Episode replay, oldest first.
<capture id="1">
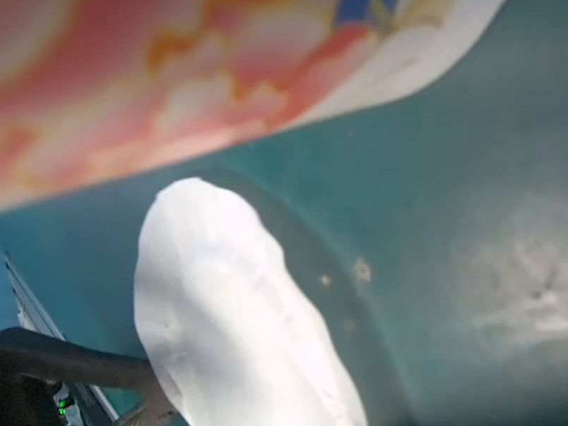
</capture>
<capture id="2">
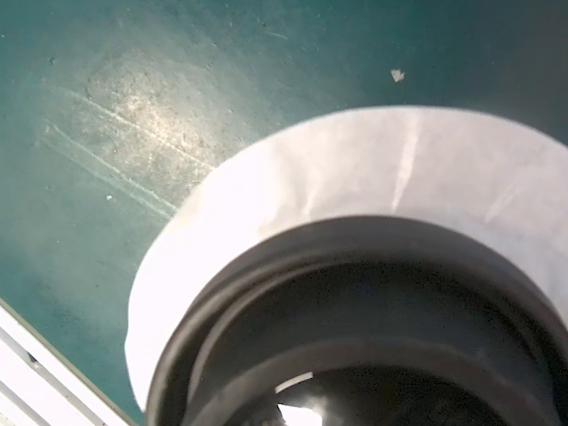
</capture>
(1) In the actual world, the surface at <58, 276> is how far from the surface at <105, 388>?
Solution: Roughly 7cm in a straight line.
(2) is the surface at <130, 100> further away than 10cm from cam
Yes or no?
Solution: yes
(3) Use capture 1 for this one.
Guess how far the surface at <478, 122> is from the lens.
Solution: Close to 6cm.
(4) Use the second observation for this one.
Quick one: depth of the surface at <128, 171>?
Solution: 28cm or so.
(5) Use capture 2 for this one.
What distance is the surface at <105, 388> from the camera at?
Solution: Approximately 32cm.
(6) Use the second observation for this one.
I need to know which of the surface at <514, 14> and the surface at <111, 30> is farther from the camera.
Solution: I'd go with the surface at <111, 30>.
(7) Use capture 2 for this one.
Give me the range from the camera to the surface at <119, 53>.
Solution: Maybe 27cm.
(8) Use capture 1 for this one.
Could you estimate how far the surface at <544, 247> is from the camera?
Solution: Close to 6cm.
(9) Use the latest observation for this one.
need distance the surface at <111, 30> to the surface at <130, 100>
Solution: Roughly 3cm in a straight line.
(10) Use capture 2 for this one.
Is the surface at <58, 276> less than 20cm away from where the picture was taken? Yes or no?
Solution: no
